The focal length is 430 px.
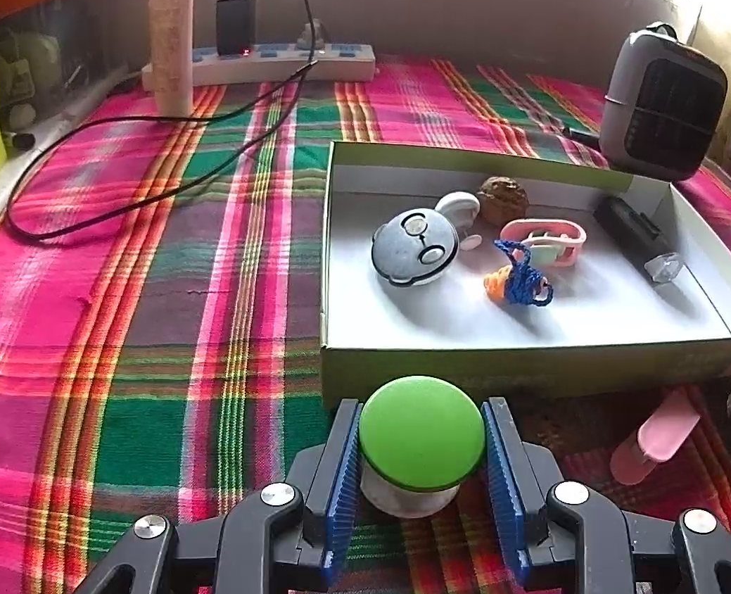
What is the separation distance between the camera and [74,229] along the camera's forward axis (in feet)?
0.713

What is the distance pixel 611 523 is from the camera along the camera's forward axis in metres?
0.061

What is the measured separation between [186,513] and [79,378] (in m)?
0.080

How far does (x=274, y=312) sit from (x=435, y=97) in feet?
1.026

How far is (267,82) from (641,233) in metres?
0.373

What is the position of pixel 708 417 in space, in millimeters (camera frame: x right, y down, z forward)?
(165, 60, 156)

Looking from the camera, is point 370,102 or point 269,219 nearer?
point 269,219

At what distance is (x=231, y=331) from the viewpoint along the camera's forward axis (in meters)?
0.181

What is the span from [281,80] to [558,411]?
0.401m

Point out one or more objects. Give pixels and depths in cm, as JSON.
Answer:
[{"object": "tray", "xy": [534, 364], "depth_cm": 14.1}]

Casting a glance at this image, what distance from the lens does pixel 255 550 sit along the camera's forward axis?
0.063 m

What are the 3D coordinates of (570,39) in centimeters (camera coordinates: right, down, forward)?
(30.9, -41.1, 53.8)

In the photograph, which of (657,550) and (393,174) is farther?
(393,174)

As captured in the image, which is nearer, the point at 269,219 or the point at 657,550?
the point at 657,550

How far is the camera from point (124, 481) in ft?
0.428

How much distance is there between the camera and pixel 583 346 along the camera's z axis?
13.6 centimetres

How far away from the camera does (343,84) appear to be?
40.3 centimetres

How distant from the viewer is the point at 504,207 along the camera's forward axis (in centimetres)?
22.5
